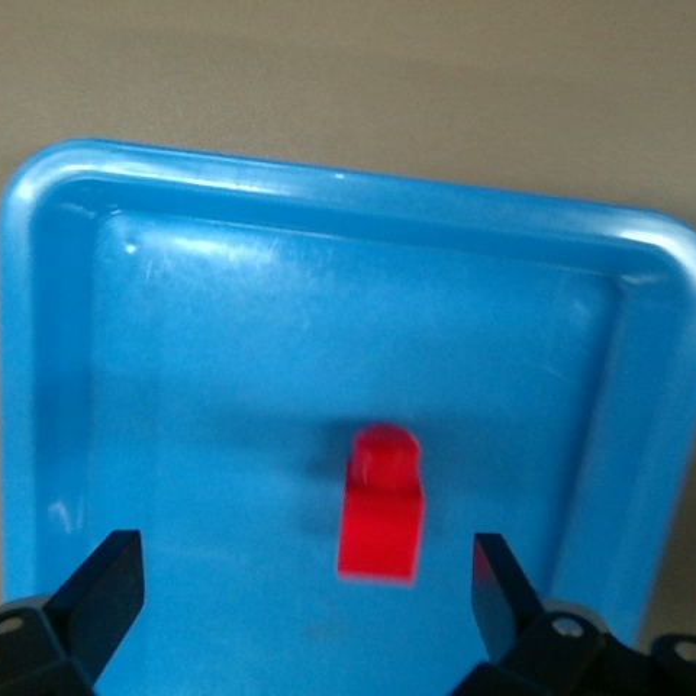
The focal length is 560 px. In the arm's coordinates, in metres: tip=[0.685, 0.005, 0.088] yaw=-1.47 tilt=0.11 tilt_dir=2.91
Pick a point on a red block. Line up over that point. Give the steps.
Red block: pixel (384, 503)
Where the gripper would land: (325, 461)
Gap right in the image ≈ 0.024 m
Gap up in the image ≈ -0.001 m
Image right, in the arm's axes = (cos(yaw), sin(yaw)) = (cos(-1.47), sin(-1.47)) = (0.101, -0.995)
Image up, in the arm's axes = (-sin(yaw), cos(yaw)) = (0.995, 0.101)
Move = gap right × image right + gap up × image up = 0.024 × (0.101, -0.995) + (-0.001) × (0.995, 0.101) = (0.001, -0.024) m
Goal = tip + move = (0.685, 0.005) + (0.001, -0.024) = (0.686, -0.019) m
Distance to move = √(0.001² + (-0.024)²) = 0.024 m
Lined up before moving (within 0.02 m)? 0.024 ≥ 0.02, so no
